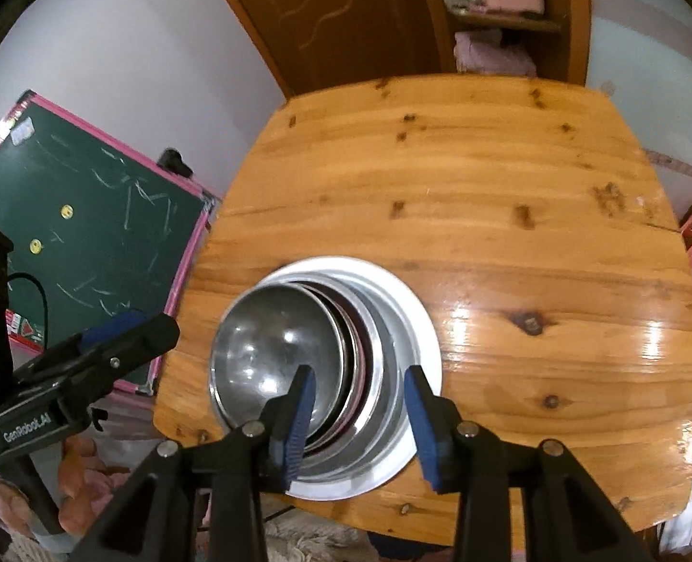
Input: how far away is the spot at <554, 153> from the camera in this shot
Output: 0.275 m.
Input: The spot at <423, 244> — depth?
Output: 0.282 m.
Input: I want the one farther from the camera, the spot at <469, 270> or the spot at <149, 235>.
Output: The spot at <149, 235>.
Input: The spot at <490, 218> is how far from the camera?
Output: 0.268 m.
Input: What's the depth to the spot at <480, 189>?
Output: 0.288 m.
